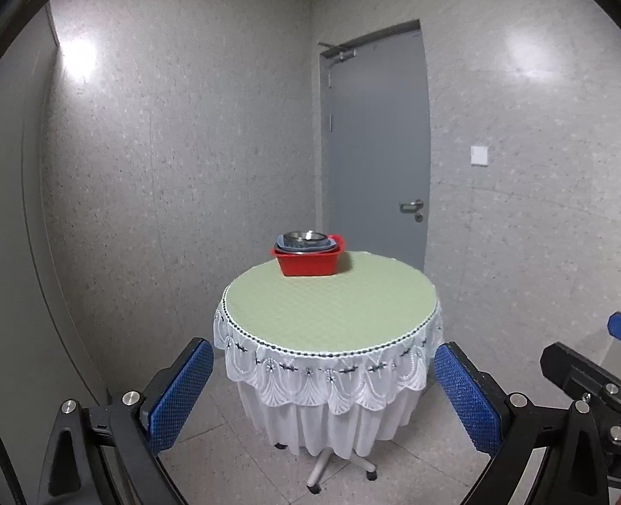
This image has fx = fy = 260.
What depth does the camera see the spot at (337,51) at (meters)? ~1.51 metres
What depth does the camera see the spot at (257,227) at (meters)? ~1.78 metres
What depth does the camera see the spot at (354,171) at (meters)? ~1.72 metres
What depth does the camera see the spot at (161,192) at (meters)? ~1.33 metres
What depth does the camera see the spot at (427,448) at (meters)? ~0.95 metres
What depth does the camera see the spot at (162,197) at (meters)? ~1.33 metres
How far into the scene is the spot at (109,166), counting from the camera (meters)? ~1.09 metres
